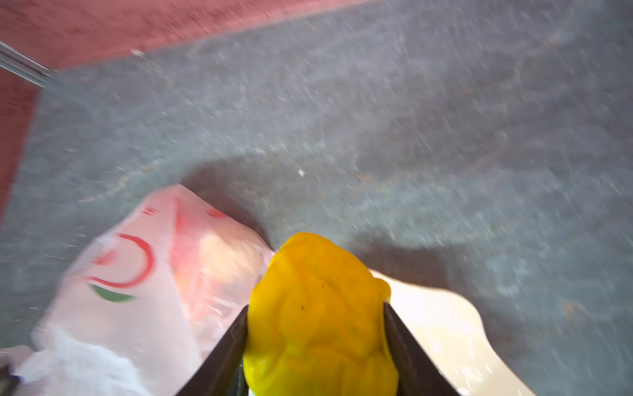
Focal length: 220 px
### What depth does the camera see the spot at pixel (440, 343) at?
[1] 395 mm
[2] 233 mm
[2] 233 mm

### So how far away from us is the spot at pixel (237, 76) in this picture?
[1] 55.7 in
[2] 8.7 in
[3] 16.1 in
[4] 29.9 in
[3] 16.1 in

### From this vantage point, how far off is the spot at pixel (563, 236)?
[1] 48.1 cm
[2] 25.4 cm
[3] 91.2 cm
[2] 25.4 cm

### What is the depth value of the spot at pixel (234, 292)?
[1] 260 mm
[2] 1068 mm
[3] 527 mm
[1] 260 mm

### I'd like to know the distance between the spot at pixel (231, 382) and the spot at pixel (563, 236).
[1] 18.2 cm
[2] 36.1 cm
[2] 36.1 cm

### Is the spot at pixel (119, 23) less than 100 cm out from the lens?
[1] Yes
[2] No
[1] Yes

